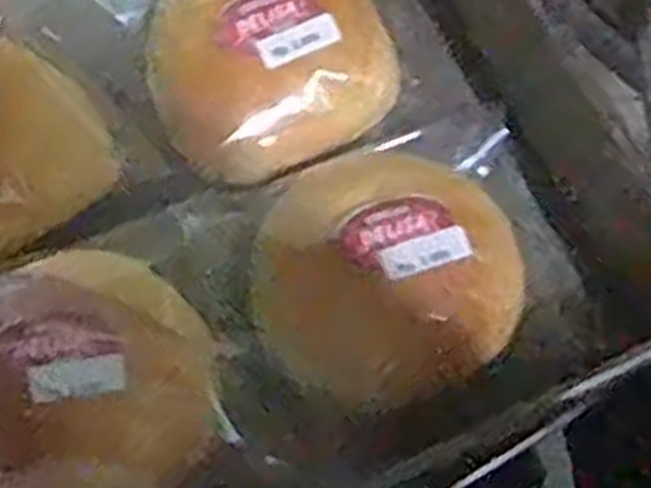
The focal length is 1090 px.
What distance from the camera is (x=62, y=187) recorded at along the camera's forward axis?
380 millimetres

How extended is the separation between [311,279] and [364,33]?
0.319ft

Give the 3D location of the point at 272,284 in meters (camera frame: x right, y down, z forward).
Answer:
(-0.018, 0.014, 0.374)

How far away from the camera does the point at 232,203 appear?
38.5cm

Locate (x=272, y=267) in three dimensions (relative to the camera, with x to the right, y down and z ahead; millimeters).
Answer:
(-18, 8, 375)

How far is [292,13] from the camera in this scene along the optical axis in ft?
1.289

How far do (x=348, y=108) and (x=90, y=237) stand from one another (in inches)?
4.13

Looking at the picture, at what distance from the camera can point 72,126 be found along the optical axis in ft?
1.270

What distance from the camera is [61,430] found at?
332mm

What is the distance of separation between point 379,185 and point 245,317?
64 mm

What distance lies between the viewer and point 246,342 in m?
0.369

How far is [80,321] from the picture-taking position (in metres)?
0.351

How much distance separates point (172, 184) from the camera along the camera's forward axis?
385mm

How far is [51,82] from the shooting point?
39.0 cm

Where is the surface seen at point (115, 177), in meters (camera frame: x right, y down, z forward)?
(-0.074, -0.023, 0.383)

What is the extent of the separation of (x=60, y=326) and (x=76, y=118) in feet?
0.270
